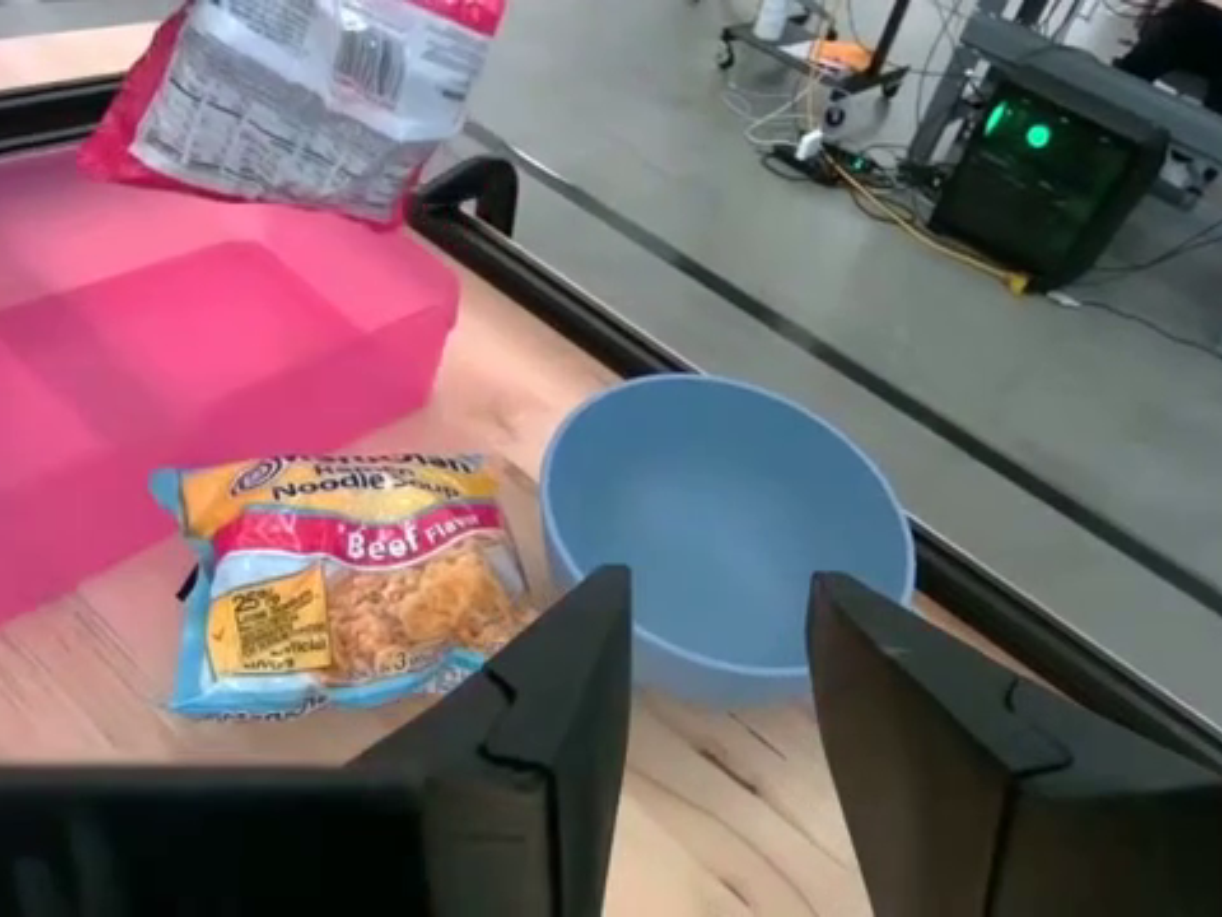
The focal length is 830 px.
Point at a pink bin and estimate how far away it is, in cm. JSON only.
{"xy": [95, 332], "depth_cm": 40.4}
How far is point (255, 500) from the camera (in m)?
0.292
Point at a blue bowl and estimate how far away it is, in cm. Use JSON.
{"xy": [706, 487], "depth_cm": 39.1}
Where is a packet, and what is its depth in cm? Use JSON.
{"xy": [355, 602], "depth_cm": 28.4}
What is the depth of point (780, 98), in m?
3.265
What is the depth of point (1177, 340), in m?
2.614
